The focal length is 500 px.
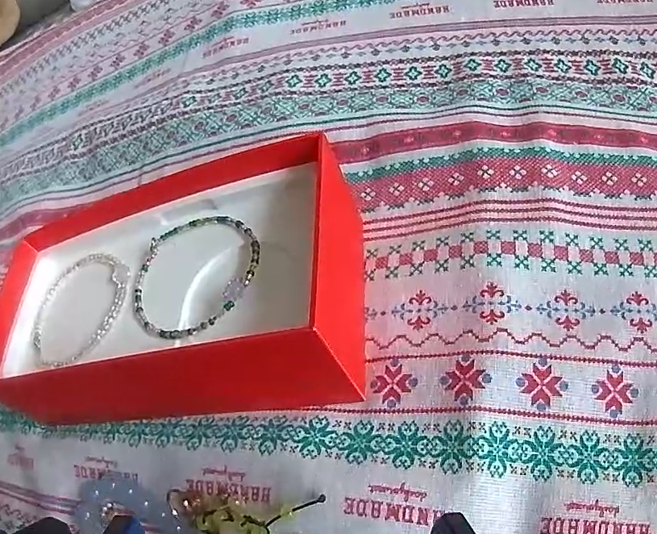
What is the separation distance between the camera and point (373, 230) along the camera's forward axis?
0.742 ft

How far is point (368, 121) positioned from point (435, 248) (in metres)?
0.09

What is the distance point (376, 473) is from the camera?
0.16 metres

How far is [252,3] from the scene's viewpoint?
34.8cm

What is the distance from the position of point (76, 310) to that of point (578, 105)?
26.5cm

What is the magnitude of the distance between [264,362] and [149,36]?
0.36m

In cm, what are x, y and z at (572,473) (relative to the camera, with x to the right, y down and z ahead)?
(8.4, 6.3, 14.2)

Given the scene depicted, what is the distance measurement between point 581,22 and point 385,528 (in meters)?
0.30

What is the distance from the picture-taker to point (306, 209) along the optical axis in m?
0.19

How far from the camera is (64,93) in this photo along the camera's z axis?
1.369 feet

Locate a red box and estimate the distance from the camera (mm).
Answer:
(205, 376), 166 mm

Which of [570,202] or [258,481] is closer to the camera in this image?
[258,481]

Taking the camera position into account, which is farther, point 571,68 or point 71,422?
point 571,68

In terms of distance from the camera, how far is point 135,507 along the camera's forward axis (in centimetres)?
18.4

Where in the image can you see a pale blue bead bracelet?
(110,509)

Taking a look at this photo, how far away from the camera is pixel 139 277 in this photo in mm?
207

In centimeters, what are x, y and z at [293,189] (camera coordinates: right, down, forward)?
(-1.3, -3.1, 19.9)

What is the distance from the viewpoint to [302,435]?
0.573 ft

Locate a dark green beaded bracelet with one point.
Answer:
(199,275)

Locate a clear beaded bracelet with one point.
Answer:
[81, 306]

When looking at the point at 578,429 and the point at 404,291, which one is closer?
the point at 578,429
